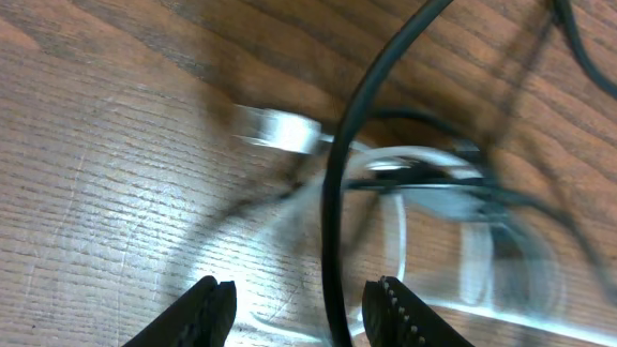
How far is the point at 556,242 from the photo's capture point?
0.186 meters

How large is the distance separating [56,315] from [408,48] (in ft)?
0.611

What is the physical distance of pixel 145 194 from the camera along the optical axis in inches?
5.45

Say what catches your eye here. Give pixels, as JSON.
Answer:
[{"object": "white cable", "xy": [469, 260]}, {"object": "black cable", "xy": [332, 196]}]

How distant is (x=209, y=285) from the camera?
0.086 meters

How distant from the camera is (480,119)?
0.518ft

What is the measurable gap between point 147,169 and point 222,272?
0.181 feet

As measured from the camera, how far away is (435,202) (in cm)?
16.4

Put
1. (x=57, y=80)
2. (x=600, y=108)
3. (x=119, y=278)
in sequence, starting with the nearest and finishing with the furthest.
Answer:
(x=57, y=80) → (x=119, y=278) → (x=600, y=108)

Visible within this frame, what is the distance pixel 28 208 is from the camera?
13.1 centimetres

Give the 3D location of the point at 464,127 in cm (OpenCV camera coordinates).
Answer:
(7.0, -2.0, 15.7)

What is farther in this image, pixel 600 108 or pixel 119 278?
pixel 600 108

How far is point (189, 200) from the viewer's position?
142 millimetres

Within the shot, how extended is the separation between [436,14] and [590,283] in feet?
0.579

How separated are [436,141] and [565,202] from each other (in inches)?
3.28

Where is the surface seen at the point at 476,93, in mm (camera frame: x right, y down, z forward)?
(74, -35, 154)

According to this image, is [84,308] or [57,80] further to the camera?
[84,308]

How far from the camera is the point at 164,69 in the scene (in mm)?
127
